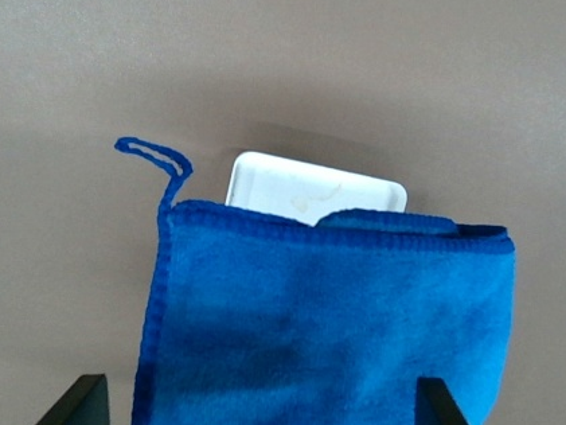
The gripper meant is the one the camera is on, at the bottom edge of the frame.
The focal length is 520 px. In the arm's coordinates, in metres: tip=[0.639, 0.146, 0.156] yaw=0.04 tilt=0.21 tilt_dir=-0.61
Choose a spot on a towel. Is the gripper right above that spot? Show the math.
Towel: at (292, 332)
Going straight down, the gripper lands at: (261, 408)
Error right in the picture ≈ 0.012 m
Error up in the picture ≈ 0.022 m
Picture right, in the arm's axes = (cos(yaw), sin(yaw)) = (cos(0.04), sin(0.04)) = (0.999, 0.040)
Picture up, in the arm's axes = (-sin(yaw), cos(yaw)) = (-0.040, 0.999)
Move = error right × picture right + error up × picture up = 0.012 × (0.999, 0.040) + 0.022 × (-0.040, 0.999) = (0.011, 0.022) m
Goal = tip + move = (0.639, 0.146) + (0.011, 0.022) = (0.650, 0.168) m
Distance to move = √(0.011² + 0.022²) = 0.025 m
Lined up (within 0.02 m)? 0.025 ≥ 0.02, so no
